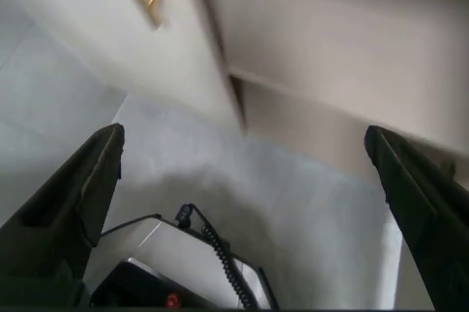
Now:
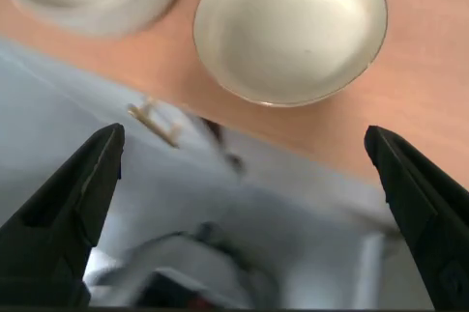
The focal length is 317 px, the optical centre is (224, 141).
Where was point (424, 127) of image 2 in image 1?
out of view
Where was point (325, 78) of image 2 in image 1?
out of view
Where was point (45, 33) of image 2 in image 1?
out of view
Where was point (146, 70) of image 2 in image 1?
out of view
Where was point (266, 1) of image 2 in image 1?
out of view
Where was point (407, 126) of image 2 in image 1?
out of view
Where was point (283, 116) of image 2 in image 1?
out of view
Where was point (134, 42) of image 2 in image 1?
out of view
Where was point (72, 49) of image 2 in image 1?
out of view
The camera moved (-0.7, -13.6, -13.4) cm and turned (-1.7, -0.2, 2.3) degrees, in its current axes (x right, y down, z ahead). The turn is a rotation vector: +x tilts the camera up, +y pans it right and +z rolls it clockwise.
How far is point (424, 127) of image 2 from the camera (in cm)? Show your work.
Match in image 1: out of view, so can't triangulate
Depth ≈ 22.6 cm
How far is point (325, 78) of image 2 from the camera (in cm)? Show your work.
Match in image 1: out of view, so can't triangulate
Depth ≈ 25.0 cm
